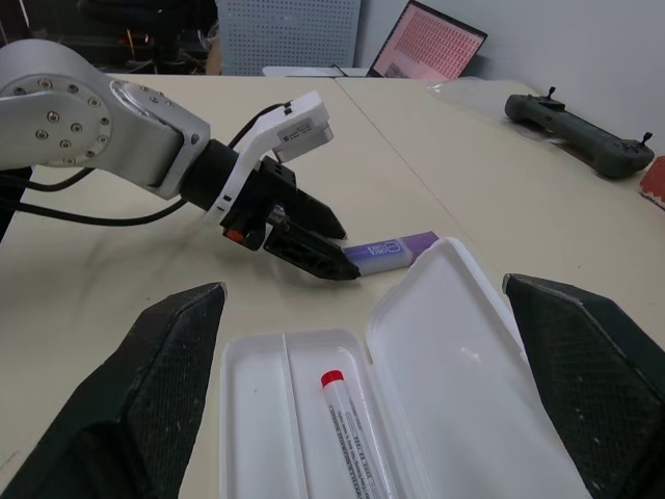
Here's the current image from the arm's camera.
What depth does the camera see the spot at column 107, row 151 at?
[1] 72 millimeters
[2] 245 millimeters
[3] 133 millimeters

2

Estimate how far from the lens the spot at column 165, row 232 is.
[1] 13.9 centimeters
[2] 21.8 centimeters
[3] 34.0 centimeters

3

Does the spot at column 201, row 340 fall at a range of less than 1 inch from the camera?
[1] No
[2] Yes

1

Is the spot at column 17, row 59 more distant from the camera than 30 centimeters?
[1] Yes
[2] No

2

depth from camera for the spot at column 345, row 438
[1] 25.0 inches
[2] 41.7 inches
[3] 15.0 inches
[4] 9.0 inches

4

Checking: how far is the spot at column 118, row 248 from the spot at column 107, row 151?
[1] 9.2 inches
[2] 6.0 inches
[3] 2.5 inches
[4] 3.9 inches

4

